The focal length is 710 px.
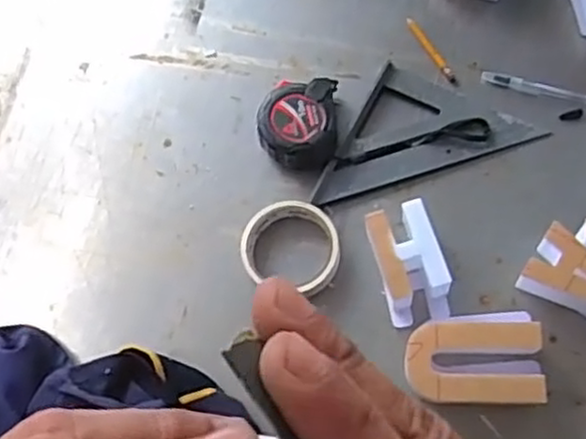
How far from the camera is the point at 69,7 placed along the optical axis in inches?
32.64

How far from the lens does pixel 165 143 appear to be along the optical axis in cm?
75.6

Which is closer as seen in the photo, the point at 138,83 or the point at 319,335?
the point at 319,335

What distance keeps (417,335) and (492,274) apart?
108 mm

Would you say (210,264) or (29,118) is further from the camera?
(29,118)

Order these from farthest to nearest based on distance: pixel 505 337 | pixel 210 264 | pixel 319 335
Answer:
1. pixel 210 264
2. pixel 505 337
3. pixel 319 335

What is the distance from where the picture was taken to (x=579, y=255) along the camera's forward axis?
0.613m

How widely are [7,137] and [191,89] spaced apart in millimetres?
202

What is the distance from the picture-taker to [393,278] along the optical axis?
0.629 metres

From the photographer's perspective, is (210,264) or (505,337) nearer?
(505,337)

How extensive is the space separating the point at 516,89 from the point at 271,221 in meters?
0.289

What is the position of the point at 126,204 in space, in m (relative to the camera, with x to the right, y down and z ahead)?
(-0.168, -0.016, 0.735)

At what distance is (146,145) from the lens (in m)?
0.758

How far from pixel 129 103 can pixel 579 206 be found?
0.479 m

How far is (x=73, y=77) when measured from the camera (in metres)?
0.794

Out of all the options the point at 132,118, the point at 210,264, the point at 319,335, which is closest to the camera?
the point at 319,335

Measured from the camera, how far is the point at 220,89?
2.518 ft

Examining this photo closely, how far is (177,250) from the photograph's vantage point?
2.307 ft

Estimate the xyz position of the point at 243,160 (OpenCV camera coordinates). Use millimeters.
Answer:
(-50, -60, 729)

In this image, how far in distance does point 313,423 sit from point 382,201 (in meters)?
0.560

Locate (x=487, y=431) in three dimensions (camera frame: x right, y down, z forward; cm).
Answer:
(16.9, 18.3, 61.8)

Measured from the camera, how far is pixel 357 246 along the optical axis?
69.0 centimetres

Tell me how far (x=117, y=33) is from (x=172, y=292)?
1.036 ft
